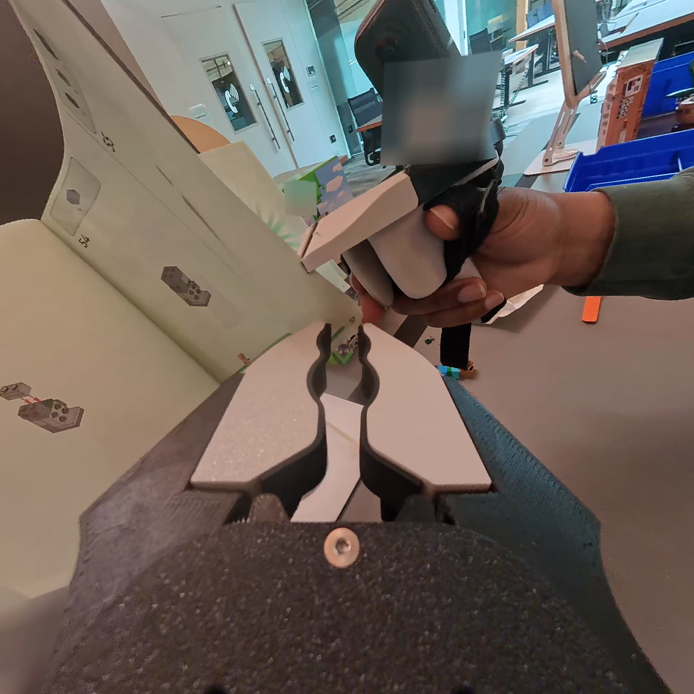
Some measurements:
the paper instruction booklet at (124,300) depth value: 22 centimeters
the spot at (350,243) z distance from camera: 12 centimeters
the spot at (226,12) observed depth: 382 centimeters
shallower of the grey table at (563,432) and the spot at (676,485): the spot at (676,485)
